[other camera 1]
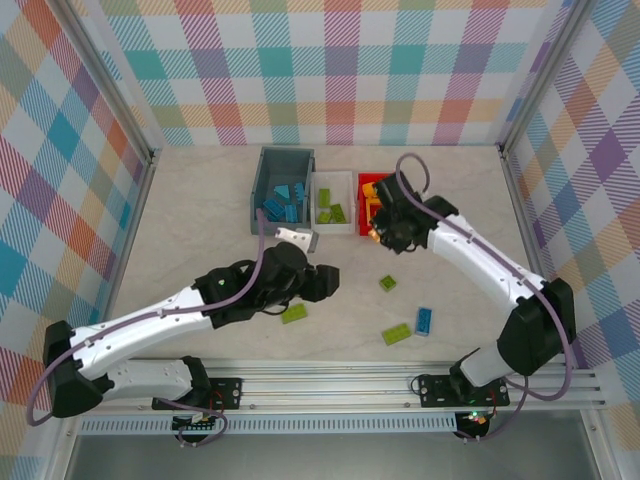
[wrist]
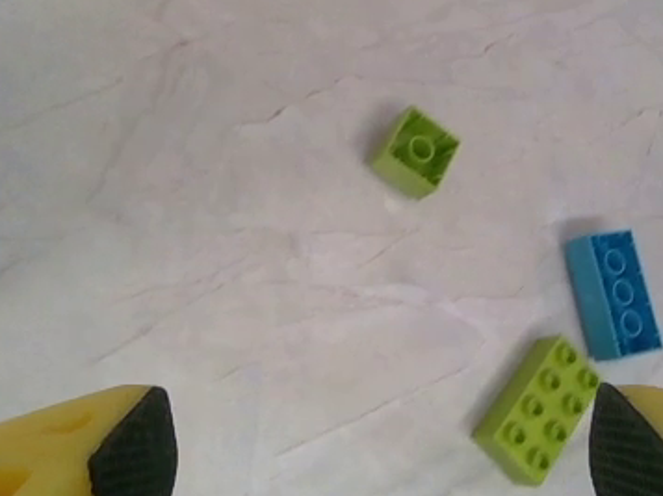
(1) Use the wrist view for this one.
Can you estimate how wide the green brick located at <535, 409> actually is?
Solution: Roughly 37 mm.
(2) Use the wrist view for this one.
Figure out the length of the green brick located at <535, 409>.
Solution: Roughly 67 mm.
